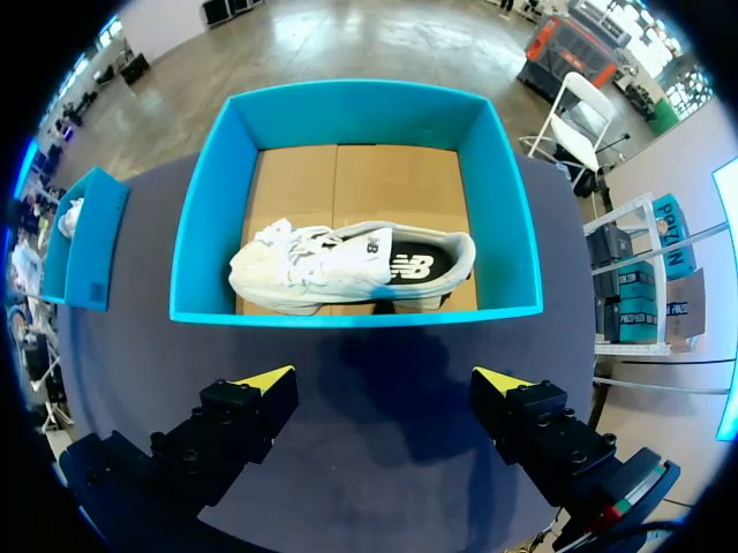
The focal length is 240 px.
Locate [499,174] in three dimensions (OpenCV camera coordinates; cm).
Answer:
(14.5, -13.8, 26.1)

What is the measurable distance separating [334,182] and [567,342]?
50.2 cm

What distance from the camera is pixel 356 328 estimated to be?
322 mm

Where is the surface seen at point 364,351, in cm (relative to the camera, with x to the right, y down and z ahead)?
(-2.8, 9.3, 31.8)

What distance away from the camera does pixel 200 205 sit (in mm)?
206

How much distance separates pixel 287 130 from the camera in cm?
30.5

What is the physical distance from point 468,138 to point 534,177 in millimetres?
194

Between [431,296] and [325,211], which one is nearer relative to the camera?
[431,296]

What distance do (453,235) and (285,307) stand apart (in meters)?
0.198

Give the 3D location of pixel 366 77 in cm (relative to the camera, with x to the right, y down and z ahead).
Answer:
(-14.9, -159.5, 137.7)

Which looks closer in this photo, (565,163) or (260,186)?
(260,186)

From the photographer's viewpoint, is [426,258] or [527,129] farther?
[527,129]

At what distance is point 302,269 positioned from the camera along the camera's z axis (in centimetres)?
23.3

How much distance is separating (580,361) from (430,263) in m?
0.392

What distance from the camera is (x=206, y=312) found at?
0.230m

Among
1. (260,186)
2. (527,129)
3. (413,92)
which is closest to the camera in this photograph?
(413,92)

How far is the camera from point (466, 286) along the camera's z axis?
1.131 ft

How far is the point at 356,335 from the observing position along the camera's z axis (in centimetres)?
32.0

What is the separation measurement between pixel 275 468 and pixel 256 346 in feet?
0.678

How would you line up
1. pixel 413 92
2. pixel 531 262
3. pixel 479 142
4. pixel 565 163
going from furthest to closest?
pixel 565 163, pixel 479 142, pixel 413 92, pixel 531 262

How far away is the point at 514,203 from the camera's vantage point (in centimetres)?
23.9

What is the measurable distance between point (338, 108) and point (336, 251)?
223mm

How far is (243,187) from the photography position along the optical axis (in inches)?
12.23
